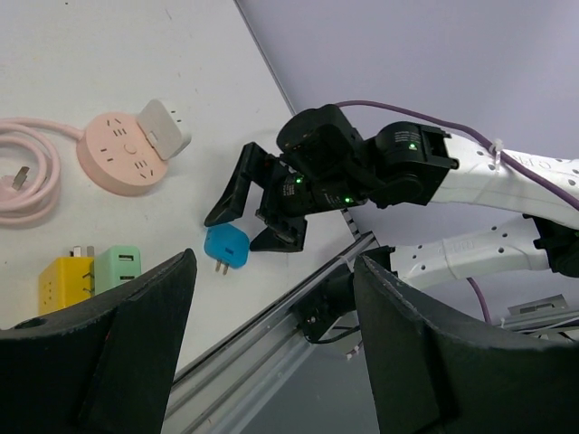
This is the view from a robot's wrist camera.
**Question:** For the slowest grab of the white plug located at column 161, row 124, should the gripper parked at the right or left edge of the picture be used?
**Answer:** right

**Question:** Which way should the camera pan to push the white plug located at column 161, row 124 further from the centre of the view, left or right?
**Answer:** right

